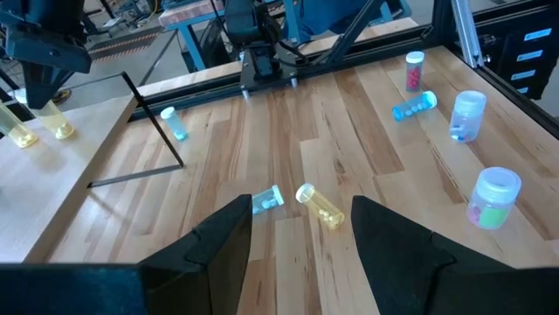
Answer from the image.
Q1. With a tolerance of 2 inches, is the gripper pointed at the blue bottle at x=267, y=200? Return JSON.
A1. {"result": false}

Q2. Which way must you shift to be aligned with the yellow bottle at x=319, y=206: left or right? Return JSON.
A2. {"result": "right"}

Q3. how far do the fingers have to go forward to get to the yellow bottle at x=319, y=206
(Unit: inches) Round it. Return JSON.
A3. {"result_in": 8}

